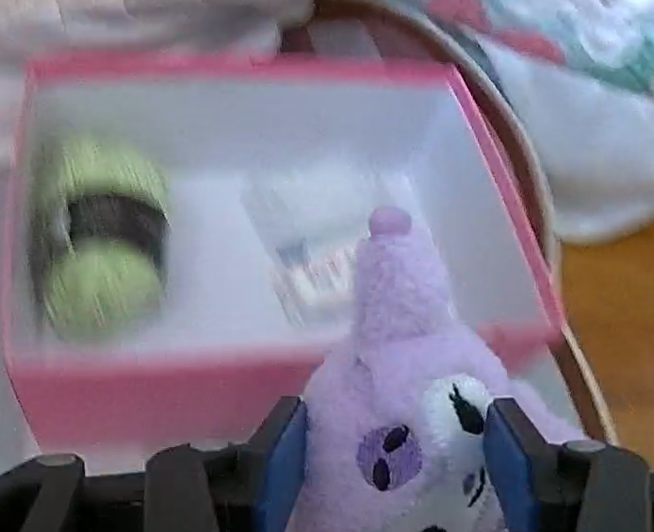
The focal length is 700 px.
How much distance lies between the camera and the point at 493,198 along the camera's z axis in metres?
0.41

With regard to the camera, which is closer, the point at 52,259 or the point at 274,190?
the point at 52,259

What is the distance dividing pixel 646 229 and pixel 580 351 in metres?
0.17

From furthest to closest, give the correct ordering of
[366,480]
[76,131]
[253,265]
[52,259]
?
[253,265], [76,131], [52,259], [366,480]

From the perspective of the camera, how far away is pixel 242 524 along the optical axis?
96 millimetres

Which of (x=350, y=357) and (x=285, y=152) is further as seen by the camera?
(x=285, y=152)

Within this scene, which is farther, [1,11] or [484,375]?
[1,11]

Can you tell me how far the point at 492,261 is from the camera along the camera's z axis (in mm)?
414

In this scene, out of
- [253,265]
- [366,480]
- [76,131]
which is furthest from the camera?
[253,265]

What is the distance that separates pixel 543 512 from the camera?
0.09 m

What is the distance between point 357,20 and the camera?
1.565 feet

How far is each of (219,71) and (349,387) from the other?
309 mm

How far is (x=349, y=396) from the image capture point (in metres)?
0.14

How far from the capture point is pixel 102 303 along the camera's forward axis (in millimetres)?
360

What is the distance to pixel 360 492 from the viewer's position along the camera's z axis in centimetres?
13.3

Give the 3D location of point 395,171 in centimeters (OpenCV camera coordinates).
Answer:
(5.0, -7.0, 51.5)

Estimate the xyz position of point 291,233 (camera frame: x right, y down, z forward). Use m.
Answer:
(-0.022, -0.021, 0.445)

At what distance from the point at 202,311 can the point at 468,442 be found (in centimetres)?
30.4

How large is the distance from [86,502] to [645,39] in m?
0.42

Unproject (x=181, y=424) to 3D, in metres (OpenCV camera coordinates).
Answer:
(-0.075, 0.080, 0.346)

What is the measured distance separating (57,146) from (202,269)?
119mm

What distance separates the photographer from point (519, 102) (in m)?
0.46

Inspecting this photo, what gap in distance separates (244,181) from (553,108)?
0.22 m
